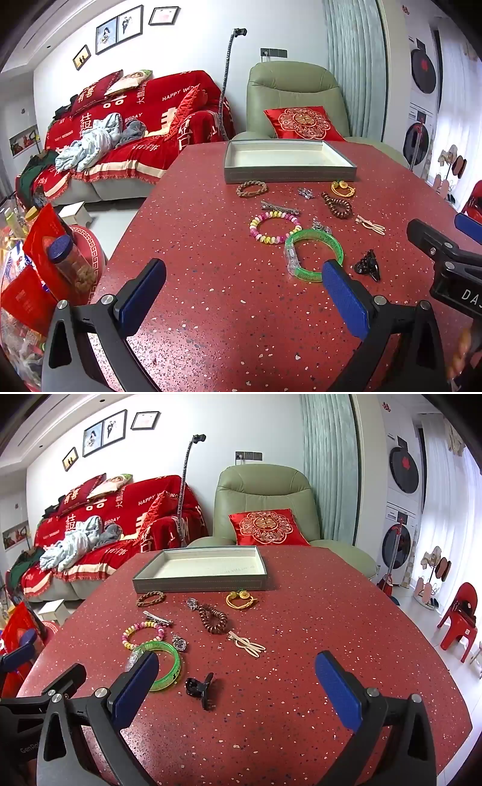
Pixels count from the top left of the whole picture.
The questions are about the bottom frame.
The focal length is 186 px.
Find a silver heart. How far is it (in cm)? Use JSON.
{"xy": [179, 643], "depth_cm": 24.9}
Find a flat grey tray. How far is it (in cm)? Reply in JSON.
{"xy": [200, 582], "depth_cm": 36.7}
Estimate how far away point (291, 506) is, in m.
1.178
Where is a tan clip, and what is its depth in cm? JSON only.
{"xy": [247, 645], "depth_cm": 25.1}
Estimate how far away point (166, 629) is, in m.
0.282
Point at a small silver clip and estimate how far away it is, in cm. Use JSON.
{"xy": [192, 603], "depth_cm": 33.5}
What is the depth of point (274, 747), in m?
0.131
